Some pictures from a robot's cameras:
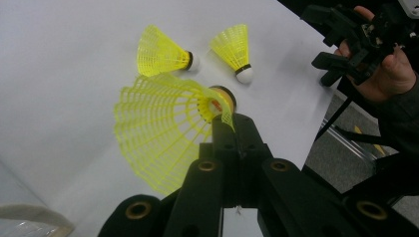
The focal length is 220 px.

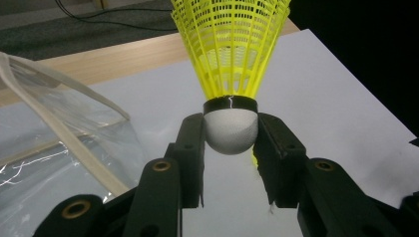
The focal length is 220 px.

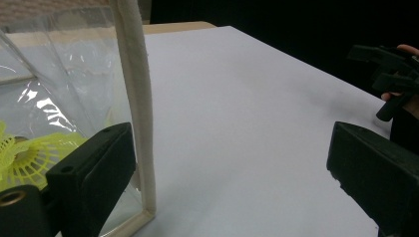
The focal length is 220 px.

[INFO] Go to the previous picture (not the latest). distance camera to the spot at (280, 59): 20.8 in
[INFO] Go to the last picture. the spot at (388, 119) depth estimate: 15.3 in
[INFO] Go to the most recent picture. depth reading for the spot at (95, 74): 12.3 in
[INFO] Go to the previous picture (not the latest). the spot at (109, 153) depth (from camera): 13.1 in
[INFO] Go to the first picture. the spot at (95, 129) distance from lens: 9.2 in
